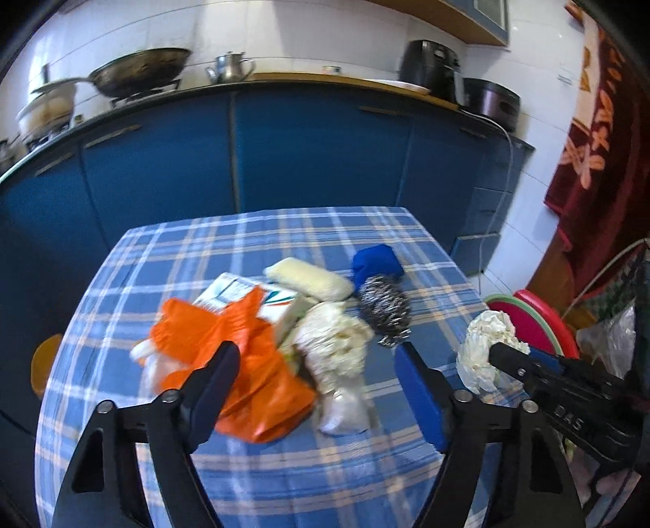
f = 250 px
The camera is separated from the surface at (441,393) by 74 millimeters.
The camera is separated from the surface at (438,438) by 62 millimeters.
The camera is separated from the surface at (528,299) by 406 millimeters.
